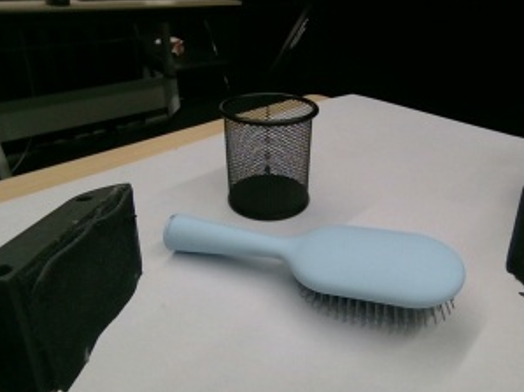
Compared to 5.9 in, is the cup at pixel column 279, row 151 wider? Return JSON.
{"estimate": false}
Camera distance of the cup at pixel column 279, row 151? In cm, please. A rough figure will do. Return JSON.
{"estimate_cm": 33}
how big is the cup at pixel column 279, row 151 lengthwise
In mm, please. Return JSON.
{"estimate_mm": 128}
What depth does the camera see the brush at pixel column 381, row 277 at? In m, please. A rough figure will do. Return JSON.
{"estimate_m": 0.25}
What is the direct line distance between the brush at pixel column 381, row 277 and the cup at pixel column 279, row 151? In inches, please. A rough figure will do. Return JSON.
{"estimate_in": 6}
